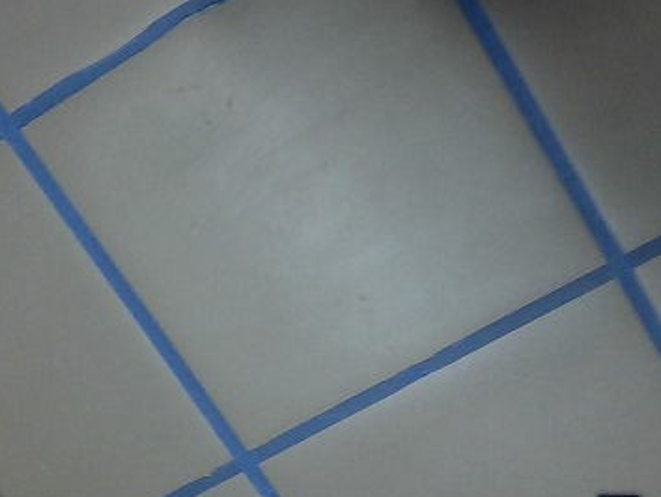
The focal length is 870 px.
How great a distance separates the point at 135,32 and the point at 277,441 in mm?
245

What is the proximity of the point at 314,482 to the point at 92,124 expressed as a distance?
24.4 centimetres

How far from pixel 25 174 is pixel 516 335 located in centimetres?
28.3

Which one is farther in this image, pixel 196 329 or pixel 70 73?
pixel 196 329

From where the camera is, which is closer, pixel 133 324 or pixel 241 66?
pixel 241 66

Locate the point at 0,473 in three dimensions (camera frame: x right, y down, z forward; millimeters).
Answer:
(-197, 135, 510)

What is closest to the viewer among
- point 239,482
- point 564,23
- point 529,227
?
point 564,23

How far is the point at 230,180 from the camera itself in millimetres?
460

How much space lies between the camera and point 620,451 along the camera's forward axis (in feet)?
1.685

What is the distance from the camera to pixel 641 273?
0.481 m

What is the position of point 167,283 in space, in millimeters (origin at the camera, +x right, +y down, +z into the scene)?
(-91, 19, 477)

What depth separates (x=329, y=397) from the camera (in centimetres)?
50.0

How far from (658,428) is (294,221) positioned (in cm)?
23.7

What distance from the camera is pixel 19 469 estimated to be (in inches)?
20.06

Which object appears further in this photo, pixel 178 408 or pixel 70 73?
pixel 178 408

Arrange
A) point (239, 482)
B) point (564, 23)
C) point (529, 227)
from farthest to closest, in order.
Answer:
point (239, 482), point (529, 227), point (564, 23)

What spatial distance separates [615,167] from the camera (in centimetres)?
46.4

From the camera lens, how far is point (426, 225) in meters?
0.471

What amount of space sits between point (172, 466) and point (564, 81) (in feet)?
1.008

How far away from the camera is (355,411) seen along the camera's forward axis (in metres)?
0.504

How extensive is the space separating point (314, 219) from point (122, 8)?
0.150 metres

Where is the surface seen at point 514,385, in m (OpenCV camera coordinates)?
(0.102, 0.077, 0.500)

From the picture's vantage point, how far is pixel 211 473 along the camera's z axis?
0.513 meters
